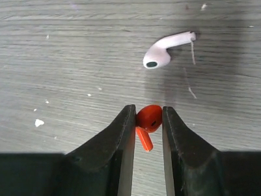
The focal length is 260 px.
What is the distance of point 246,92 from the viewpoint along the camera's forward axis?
0.455ft

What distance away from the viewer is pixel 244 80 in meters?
0.136

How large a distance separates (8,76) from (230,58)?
0.594 ft

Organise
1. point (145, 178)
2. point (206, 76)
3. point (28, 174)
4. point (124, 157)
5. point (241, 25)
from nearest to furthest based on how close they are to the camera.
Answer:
1. point (28, 174)
2. point (124, 157)
3. point (241, 25)
4. point (206, 76)
5. point (145, 178)

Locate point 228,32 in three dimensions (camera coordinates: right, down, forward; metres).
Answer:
(0.052, -0.034, 0.129)

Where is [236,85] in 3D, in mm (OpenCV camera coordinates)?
(60, -7, 139)

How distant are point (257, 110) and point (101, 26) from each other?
0.107m

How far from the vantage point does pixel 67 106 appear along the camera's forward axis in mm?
207

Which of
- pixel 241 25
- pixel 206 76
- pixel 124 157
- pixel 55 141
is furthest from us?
pixel 55 141

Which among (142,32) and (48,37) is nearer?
(142,32)

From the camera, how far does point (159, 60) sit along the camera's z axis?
13.9cm

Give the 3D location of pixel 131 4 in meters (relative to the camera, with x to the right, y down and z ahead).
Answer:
(0.001, -0.055, 0.147)

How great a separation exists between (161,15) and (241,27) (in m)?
0.045

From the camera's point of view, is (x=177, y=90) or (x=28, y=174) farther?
(x=177, y=90)

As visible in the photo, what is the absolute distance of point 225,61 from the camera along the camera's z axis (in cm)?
13.6

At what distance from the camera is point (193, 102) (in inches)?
6.15

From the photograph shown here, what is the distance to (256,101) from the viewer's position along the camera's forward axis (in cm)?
13.8

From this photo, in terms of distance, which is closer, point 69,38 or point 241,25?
point 241,25

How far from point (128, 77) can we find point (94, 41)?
0.033m

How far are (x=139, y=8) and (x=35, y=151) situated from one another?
6.89 inches

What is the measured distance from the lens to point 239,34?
0.127 meters

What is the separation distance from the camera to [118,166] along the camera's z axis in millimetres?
70

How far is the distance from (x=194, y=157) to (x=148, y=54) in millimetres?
82
